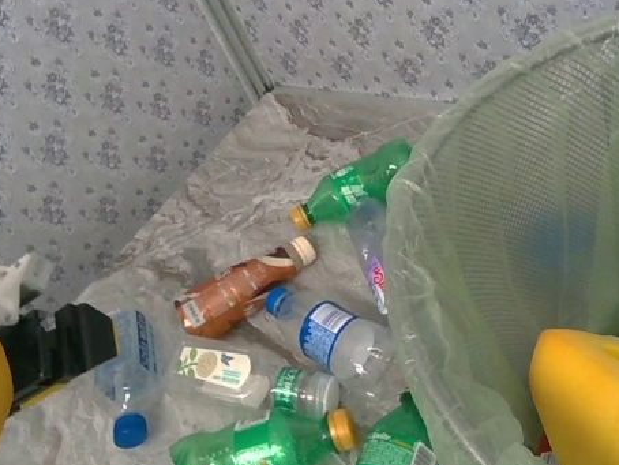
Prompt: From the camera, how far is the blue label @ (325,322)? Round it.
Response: 48 centimeters

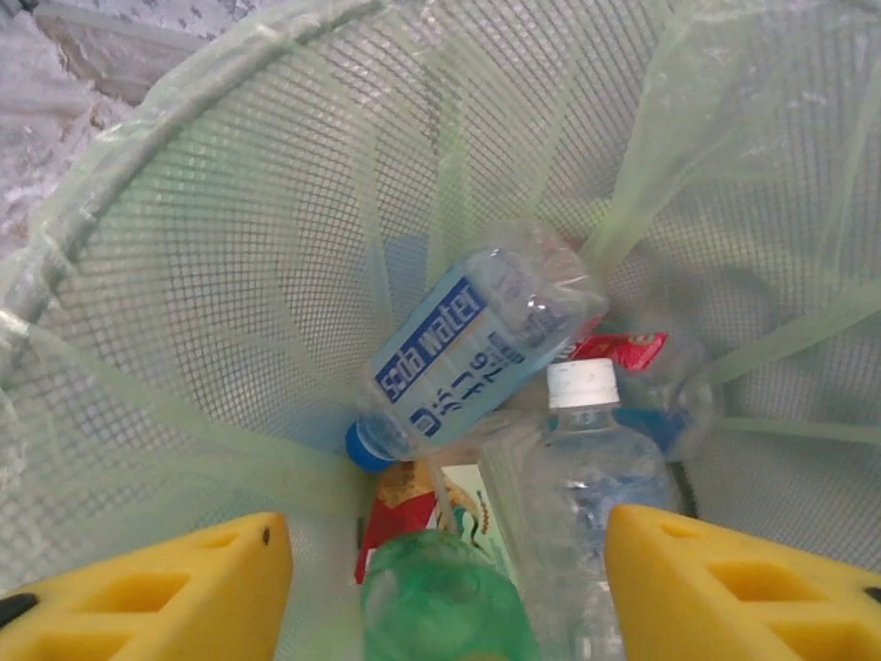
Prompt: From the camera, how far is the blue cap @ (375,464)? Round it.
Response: 29 centimeters

